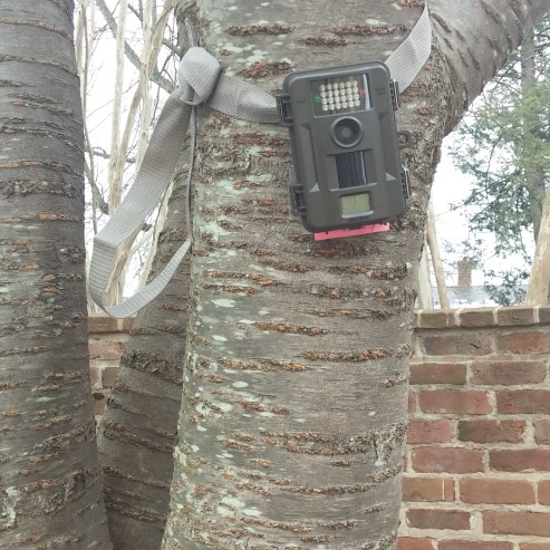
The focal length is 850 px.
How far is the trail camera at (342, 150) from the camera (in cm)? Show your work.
Endpoints: (336, 67), (359, 234)
Real size ≈ 16.5 cm
Apparent size = √((359 - 336)² + (234 - 67)²) = 169 px
Depth = focal length · real size / apparent size = 850 · 16.5 / 169 = 83.0 cm
